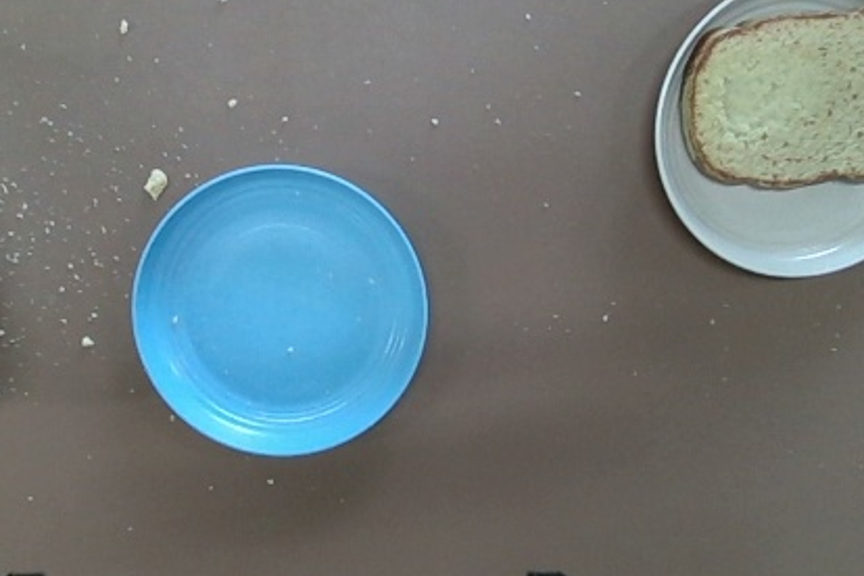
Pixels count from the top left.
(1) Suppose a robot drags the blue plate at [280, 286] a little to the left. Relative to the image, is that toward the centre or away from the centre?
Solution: Away from the centre
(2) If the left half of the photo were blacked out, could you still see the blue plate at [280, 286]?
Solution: No
